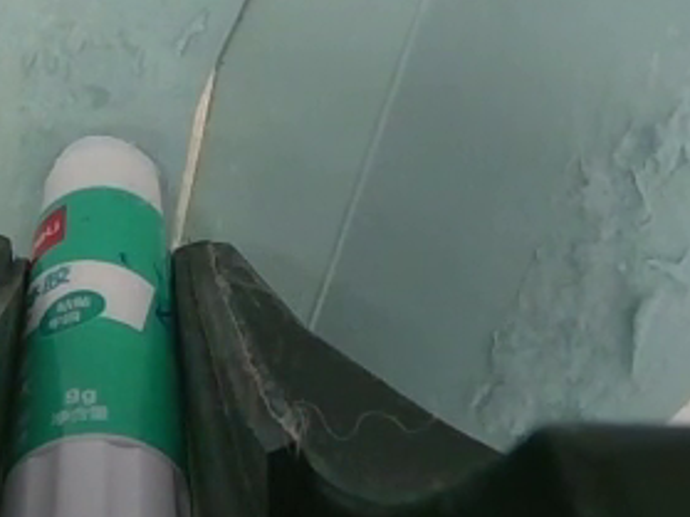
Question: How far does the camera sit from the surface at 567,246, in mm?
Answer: 182

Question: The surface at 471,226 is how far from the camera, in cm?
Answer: 18

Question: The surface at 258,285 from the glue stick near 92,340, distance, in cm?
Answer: 2

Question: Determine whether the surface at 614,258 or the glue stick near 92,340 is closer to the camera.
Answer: glue stick near 92,340

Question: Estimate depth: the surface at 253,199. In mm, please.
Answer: 172

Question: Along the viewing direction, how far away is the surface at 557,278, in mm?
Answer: 183

